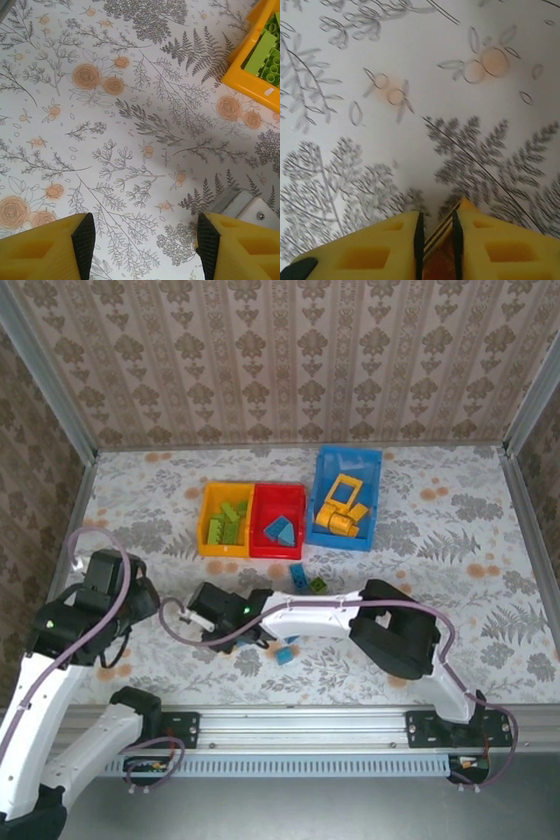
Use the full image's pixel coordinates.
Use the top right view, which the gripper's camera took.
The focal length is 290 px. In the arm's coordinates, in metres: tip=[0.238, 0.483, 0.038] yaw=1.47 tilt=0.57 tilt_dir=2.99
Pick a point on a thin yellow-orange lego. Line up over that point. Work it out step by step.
Thin yellow-orange lego: pixel (438, 268)
Going straight down, the gripper lands at: (436, 211)
Error right in the image ≈ 0.001 m
Error up in the image ≈ -0.020 m
Image right, in the arm's axes = (cos(yaw), sin(yaw)) = (cos(1.47), sin(1.47)) = (0.101, 0.995)
Image up, in the arm's axes = (-sin(yaw), cos(yaw)) = (-0.995, 0.101)
Move = error right × image right + error up × image up = 0.001 × (0.101, 0.995) + (-0.020) × (-0.995, 0.101) = (0.020, -0.001) m
New position = tip + move = (0.238, 0.483) + (0.020, -0.001) = (0.258, 0.482) m
Distance to move = √(0.020² + (-0.001)²) = 0.02002 m
Lined up already (within 0.02 m)? 0.02002 ≥ 0.02, so no
